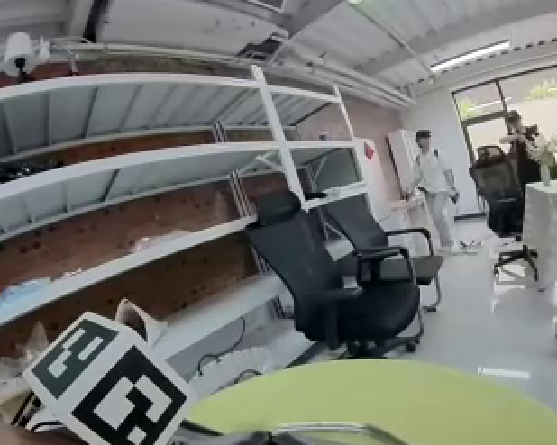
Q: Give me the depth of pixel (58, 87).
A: 97.1 cm
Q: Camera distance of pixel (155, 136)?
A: 191.0 cm
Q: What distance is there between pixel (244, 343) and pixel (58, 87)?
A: 188.5 cm
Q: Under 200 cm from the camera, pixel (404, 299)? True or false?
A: True
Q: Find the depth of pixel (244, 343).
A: 187.4 cm
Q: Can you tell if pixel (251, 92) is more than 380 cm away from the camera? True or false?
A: False
